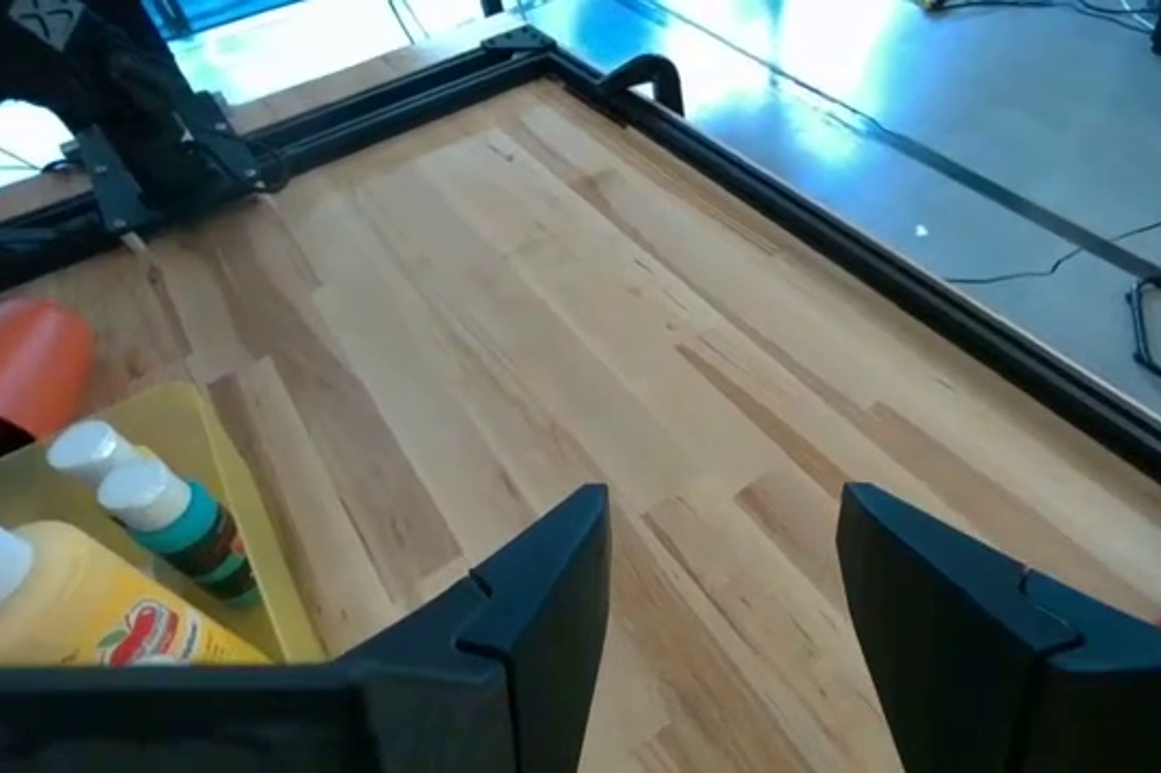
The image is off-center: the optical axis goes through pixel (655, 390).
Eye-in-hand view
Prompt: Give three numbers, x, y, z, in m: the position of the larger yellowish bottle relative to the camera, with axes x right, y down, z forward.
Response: [-0.200, 0.072, 0.228]

